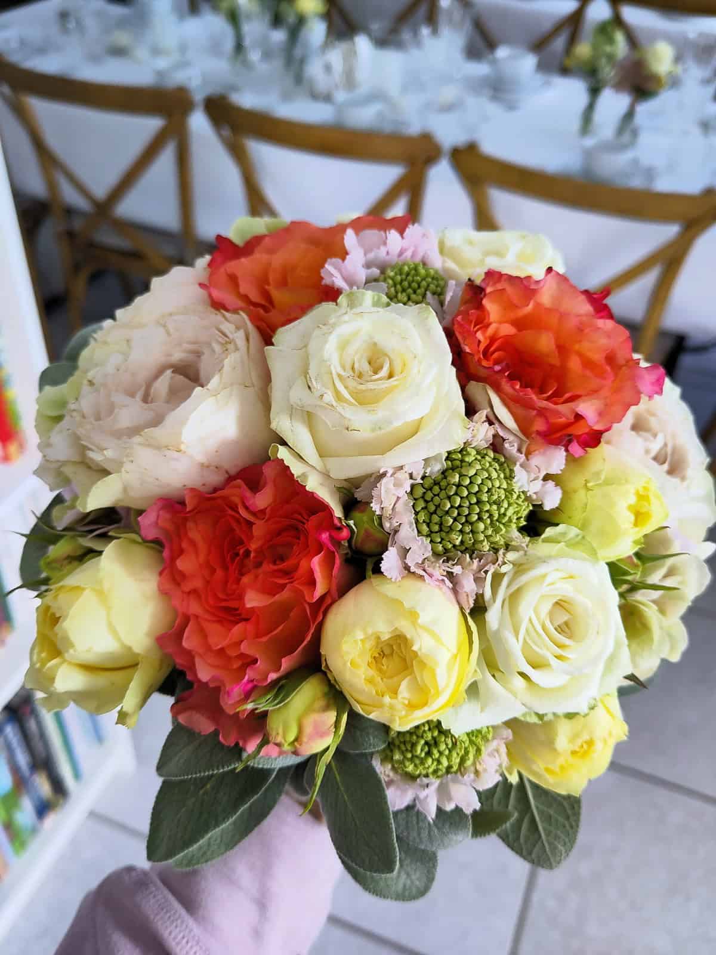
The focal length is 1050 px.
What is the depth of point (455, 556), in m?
0.84
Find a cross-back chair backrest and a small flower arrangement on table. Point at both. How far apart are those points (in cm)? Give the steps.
Cross-back chair backrest: pixel (323, 144), depth ≈ 194.2 cm
Small flower arrangement on table: pixel (596, 65), depth ≈ 217.6 cm
Difference across the image ≈ 60.6 cm
Depth difference = 217.6 - 194.2 = 23.4 cm
Distance = √(difference across the image² + depth difference²) = √(60.6² + 23.4²) = 65.0 cm
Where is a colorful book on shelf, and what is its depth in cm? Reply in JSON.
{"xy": [38, 742], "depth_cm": 163.0}
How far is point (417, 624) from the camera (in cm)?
79.8
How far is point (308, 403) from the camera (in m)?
0.80
